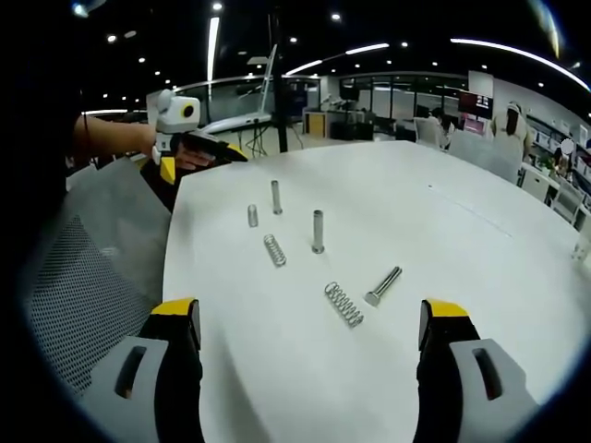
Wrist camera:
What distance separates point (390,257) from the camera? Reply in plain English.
In camera coordinates, point (390,257) has a depth of 23.6 cm.
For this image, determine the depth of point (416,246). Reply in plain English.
The z-distance from the camera to point (416,246) is 24.7 cm.
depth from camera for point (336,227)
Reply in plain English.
By my estimate, point (336,227) is 29.9 cm from the camera.
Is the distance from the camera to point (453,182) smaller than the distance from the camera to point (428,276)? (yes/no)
No.
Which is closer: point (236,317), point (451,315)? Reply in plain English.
Of point (236,317) and point (451,315), the lower depth value goes to point (451,315).
